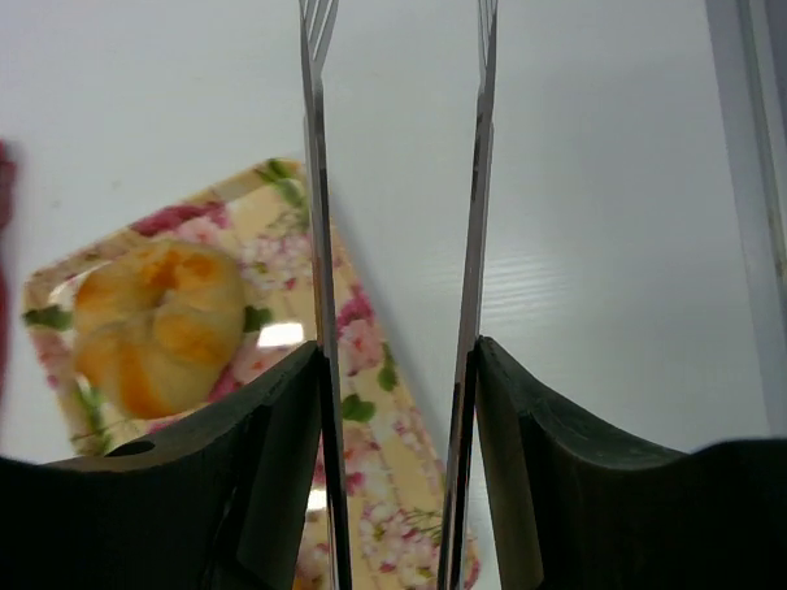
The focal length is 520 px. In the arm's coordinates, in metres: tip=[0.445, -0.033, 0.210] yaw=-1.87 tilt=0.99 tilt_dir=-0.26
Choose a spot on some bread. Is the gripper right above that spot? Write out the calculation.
Bread: pixel (160, 311)
Where the gripper would land: (427, 345)
Error right in the image ~ -0.156 m
Error up in the image ~ 0.021 m
Image right, in the arm's axes = (cos(yaw), sin(yaw)) = (cos(-1.87), sin(-1.87)) = (-0.295, -0.956)
Image up, in the arm's axes = (-sin(yaw), cos(yaw)) = (0.956, -0.295)
Move = error right * image right + error up * image up = -0.156 * (-0.295, -0.956) + 0.021 * (0.956, -0.295) = (0.066, 0.143) m
Goal = tip + move = (0.445, -0.033) + (0.066, 0.143) = (0.511, 0.110) m
Length of the move = sqrt(0.066**2 + 0.143**2) = 0.157 m
Lined up (within 0.02 m)? 0.157 >= 0.02, so no
